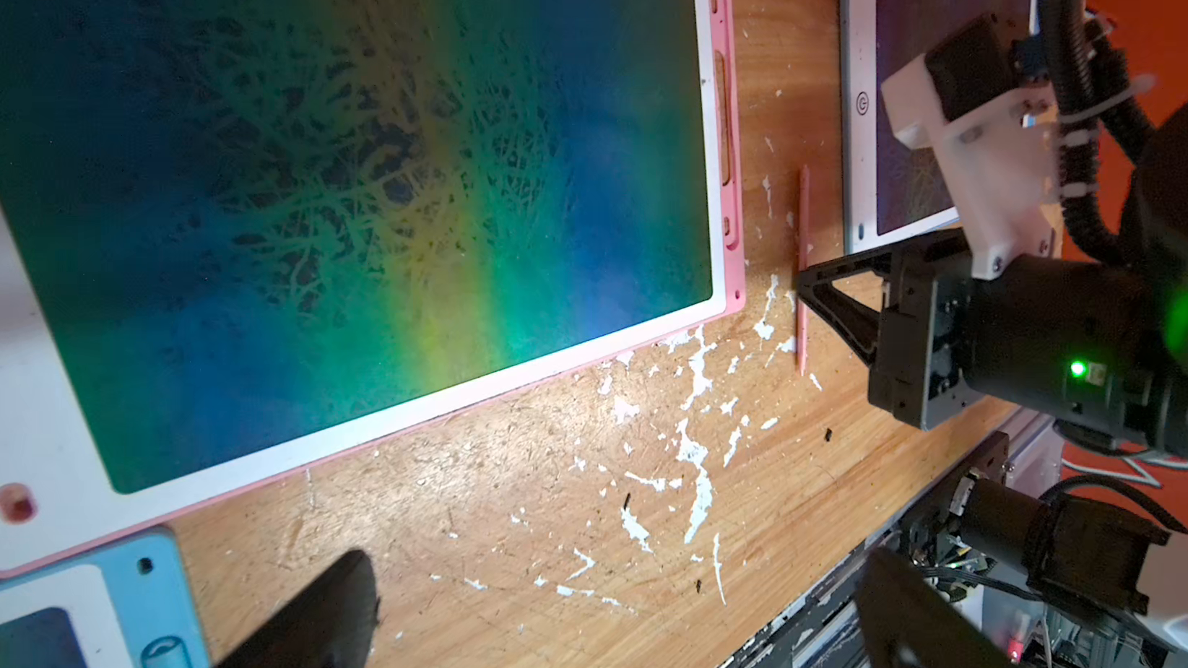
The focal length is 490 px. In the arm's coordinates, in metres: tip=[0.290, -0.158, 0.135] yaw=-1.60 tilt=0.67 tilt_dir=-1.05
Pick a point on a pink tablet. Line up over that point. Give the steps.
Pink tablet: at (328, 160)
Where the gripper would land: (453, 405)
Offset right in the image ≈ -0.035 m
Offset up in the image ≈ 0.084 m
Image right, in the arm's axes = (cos(yaw), sin(yaw)) = (cos(-1.60), sin(-1.60)) = (-0.029, -1.000)
Image up, in the arm's axes = (-sin(yaw), cos(yaw)) = (1.000, -0.029)
Move = offset right · image right + offset up · image up = -0.035 · (-0.029, -1.000) + 0.084 · (1.000, -0.029) = (0.085, 0.033) m
Goal = tip + move = (0.290, -0.158) + (0.085, 0.033) = (0.375, -0.125) m
Length of the move = √(0.085² + 0.033²) = 0.091 m
Already lined up (within 0.02 m)? 0.091 ≥ 0.02, so no
